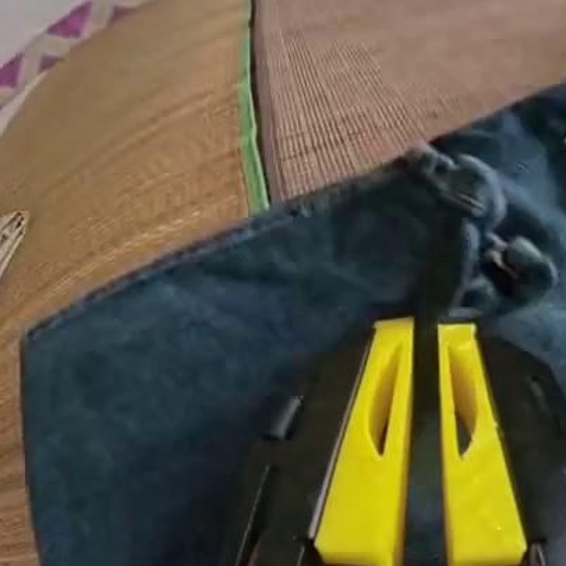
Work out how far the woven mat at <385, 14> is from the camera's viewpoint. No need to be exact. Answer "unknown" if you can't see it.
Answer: 695 mm
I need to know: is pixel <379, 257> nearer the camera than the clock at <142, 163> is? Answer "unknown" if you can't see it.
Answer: unknown
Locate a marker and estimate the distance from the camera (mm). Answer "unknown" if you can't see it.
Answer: unknown
